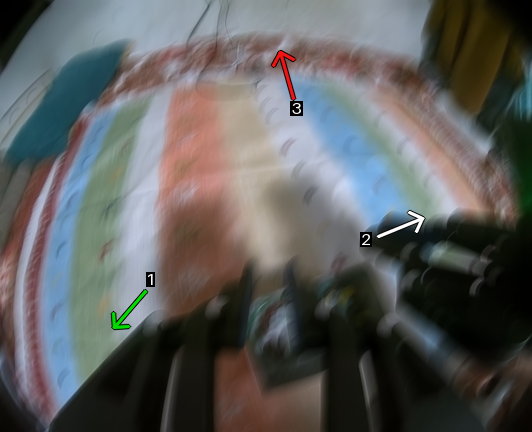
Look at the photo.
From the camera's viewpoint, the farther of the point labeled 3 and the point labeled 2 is the point labeled 3.
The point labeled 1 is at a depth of 7.1 inches.
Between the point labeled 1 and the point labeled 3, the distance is 38.0 inches.
